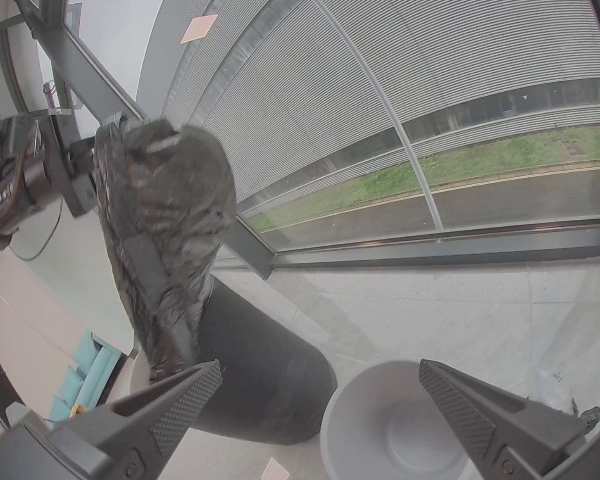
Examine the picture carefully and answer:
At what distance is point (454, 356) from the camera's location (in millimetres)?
387

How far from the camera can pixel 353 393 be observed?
302 mm

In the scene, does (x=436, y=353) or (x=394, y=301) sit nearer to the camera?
(x=436, y=353)

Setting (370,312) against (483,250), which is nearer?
(483,250)

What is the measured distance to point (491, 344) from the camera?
0.34 m

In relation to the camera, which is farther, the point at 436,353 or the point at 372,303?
the point at 372,303

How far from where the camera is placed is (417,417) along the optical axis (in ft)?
1.10

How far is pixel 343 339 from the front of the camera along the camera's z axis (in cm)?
63.6

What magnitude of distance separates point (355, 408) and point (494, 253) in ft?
1.70

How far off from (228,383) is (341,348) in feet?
1.35

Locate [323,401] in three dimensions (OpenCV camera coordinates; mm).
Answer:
(54, 398, 444)

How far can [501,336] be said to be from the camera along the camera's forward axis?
1.105 feet

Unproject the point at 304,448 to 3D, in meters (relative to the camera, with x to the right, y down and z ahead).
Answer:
(0.002, 0.572, 0.433)

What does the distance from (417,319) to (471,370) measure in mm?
201

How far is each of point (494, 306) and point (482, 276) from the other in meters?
0.10

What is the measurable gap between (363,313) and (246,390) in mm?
451

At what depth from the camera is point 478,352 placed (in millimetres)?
352

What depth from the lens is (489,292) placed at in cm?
42.0

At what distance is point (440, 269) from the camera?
568mm

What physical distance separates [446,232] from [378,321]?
344 millimetres

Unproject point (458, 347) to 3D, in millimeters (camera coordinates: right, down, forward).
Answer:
(377, 252, 394)
